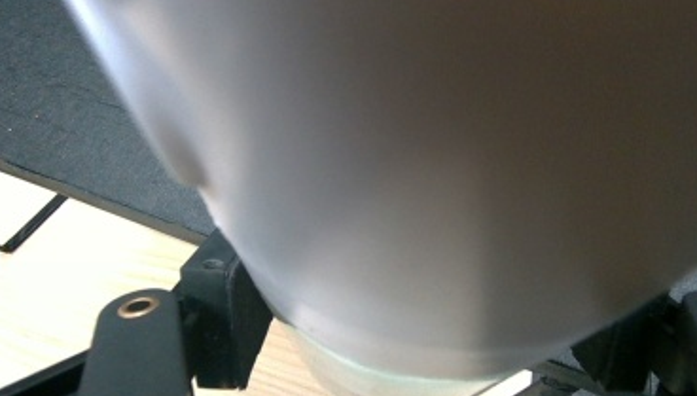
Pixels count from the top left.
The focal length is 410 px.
Prompt: Distance of the surface at column 169, row 319 from the lens? Use a full sentence.
Response: Measured from the camera, the surface at column 169, row 319 is 2.6 in away.

Prompt: I'd like the distance from the camera to the surface at column 65, row 294. Use a full sentence.
Response: In this image, the depth of the surface at column 65, row 294 is roughly 16.0 in.

Prompt: what depth is the surface at column 218, row 326 at
Use a full sentence.
Response: From the look of it, the surface at column 218, row 326 is 3.0 in from the camera.

Prompt: Give the depth of the surface at column 95, row 148 relative to the camera. Use a full sentence.
Response: The surface at column 95, row 148 has a depth from the camera of 8.9 in.

Prompt: From the camera, how far is the surface at column 40, row 330? Use a full sentence.
Response: In this image, the depth of the surface at column 40, row 330 is roughly 15.2 in.

Prompt: How much distance separates the camera from the surface at column 36, row 199? Use a full sentence.
Response: The distance from the camera to the surface at column 36, row 199 is 18.4 in.

Prompt: What is the distance between the surface at column 65, row 294 and the surface at column 40, row 330, measured point to point? Use a full sentence.
Response: The estimated distance from the surface at column 40, row 330 to the surface at column 65, row 294 is 1.4 in.

Prompt: Using depth, how far is the surface at column 169, row 319 from the surface at column 95, row 148? Use a full sentence.
Response: Between the surface at column 169, row 319 and the surface at column 95, row 148, the distance is 7.8 in.

